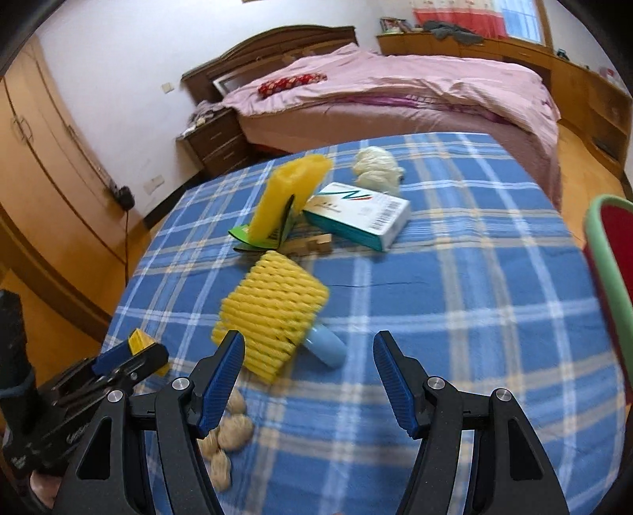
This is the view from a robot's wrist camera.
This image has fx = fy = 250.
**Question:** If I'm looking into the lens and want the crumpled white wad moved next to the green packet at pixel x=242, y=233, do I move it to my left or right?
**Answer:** right

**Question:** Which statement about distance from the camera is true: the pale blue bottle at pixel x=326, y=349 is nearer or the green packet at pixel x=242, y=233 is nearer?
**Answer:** the pale blue bottle is nearer

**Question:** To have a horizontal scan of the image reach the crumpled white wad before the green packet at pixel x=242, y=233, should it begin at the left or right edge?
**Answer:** right

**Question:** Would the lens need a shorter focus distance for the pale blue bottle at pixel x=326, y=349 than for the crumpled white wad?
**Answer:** yes

